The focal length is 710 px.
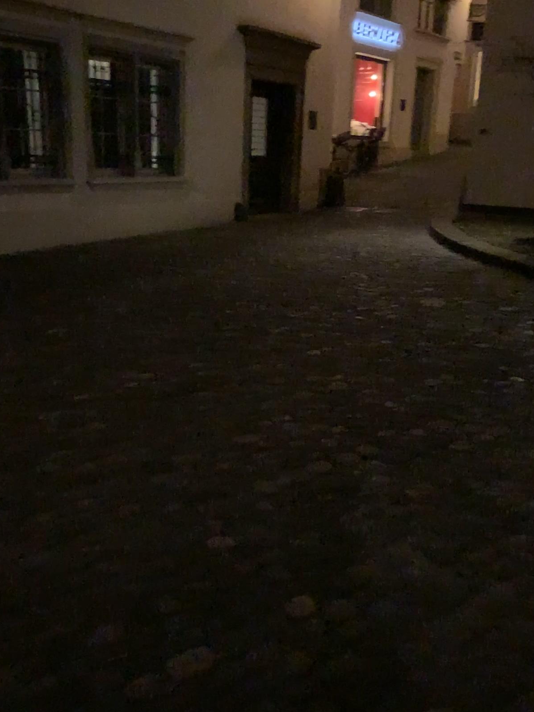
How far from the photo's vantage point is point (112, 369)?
156 inches

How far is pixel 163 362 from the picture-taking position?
13.4ft

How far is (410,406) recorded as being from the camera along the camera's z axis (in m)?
3.52

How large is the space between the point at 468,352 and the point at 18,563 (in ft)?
9.98

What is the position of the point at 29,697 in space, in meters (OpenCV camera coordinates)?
(-0.58, 0.83, 1.70)

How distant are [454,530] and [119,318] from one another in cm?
312

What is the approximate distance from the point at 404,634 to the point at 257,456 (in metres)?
1.16

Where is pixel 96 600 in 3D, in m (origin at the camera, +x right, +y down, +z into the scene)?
(-0.50, 0.71, 2.05)

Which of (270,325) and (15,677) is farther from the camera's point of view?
(270,325)

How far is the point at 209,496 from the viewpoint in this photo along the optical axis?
2640 mm

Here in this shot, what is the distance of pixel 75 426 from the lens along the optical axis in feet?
10.6

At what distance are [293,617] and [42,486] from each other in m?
1.18

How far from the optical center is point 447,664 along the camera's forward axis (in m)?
1.84

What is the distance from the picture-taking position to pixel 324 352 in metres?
4.35

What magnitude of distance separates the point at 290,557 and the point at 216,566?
24 cm

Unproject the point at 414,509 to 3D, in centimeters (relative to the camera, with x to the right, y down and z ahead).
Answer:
(53, 56, 258)

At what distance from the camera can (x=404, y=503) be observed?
263 centimetres

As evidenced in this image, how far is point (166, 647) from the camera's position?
1.88 meters

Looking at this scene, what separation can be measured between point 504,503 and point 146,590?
1.36 metres
